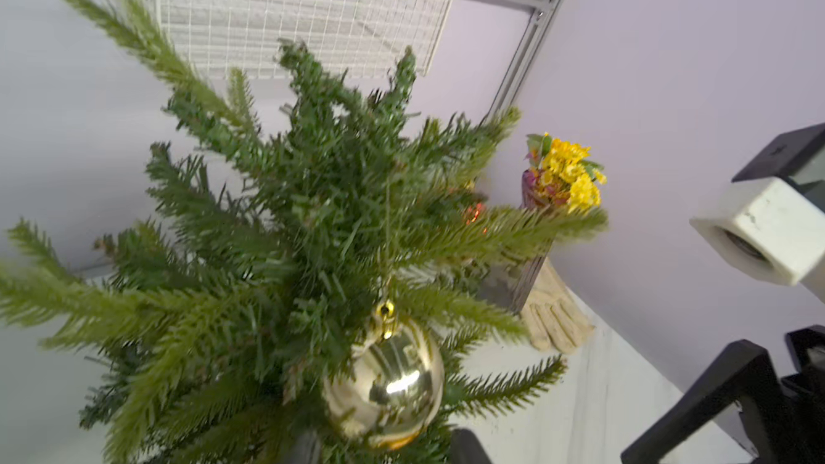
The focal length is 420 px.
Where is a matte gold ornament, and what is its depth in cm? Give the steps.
Position in the image: (383, 403)
Edge pixels: (354, 437), (424, 334)
Span in the image = sqrt((424 - 354)^2 + (437 - 334)^2) = 125 px
True span: about 5.1 cm
Depth = focal length * true span / span in the image = 420 * 5.1 / 125 = 17.1 cm
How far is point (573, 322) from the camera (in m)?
0.69
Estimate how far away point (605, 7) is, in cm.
71.0
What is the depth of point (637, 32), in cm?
67.9
